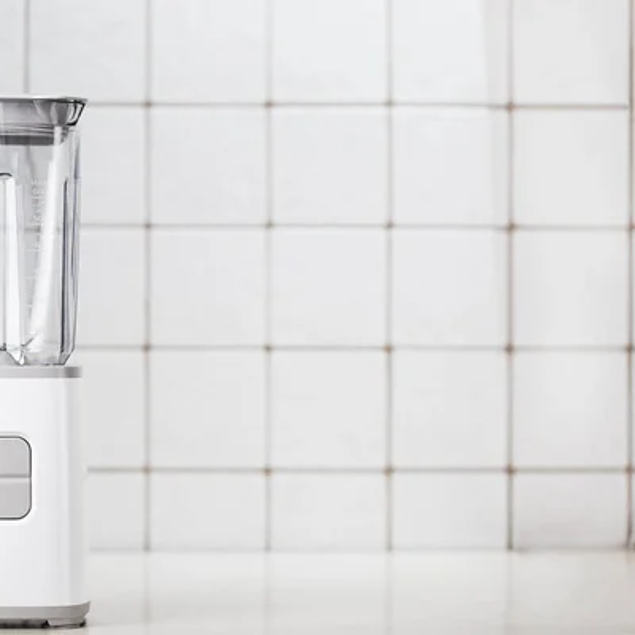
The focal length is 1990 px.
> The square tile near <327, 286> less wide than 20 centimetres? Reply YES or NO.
YES
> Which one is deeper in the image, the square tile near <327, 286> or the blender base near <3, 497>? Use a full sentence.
As for the blender base near <3, 497> and the square tile near <327, 286>, the farther away is the square tile.
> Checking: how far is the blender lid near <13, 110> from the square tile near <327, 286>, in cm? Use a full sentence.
The distance from the blender lid near <13, 110> to the square tile near <327, 286> is 45 centimetres.
